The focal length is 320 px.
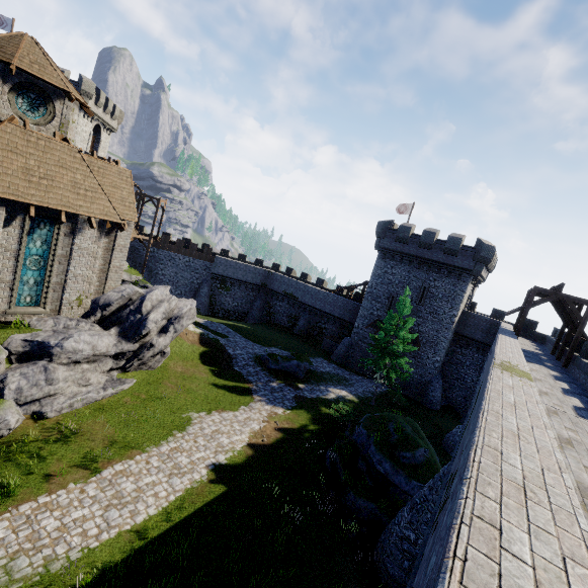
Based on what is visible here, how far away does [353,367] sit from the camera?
37302 mm

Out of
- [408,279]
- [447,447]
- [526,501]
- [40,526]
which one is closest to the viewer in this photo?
[526,501]

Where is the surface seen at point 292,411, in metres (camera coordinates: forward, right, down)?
(23.89, -0.05, 8.62)

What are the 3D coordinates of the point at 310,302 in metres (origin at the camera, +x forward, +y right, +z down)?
(44.90, 2.28, 1.14)

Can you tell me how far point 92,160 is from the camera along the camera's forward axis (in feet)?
67.0

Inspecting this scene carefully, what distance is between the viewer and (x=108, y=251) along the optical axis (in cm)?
2167

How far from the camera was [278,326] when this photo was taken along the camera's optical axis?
153 feet

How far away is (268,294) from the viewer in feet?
162

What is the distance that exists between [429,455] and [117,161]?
27.2 meters

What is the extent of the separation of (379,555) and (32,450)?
14.9 metres

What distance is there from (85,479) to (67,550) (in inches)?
118

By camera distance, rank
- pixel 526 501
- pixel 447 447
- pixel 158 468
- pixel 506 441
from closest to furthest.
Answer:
pixel 526 501
pixel 506 441
pixel 158 468
pixel 447 447

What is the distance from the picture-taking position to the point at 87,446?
1497 cm

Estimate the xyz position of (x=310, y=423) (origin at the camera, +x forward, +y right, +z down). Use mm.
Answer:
(23019, 1166, 9171)

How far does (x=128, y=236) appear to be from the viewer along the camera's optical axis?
2212 centimetres

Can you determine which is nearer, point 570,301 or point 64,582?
point 64,582

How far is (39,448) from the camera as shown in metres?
14.0

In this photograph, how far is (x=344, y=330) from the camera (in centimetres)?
4247

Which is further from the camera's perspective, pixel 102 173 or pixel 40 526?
pixel 102 173

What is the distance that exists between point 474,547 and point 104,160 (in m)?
27.9

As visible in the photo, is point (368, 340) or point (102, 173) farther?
point (368, 340)

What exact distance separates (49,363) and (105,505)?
23.0ft

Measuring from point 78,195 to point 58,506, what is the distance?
45.3 ft
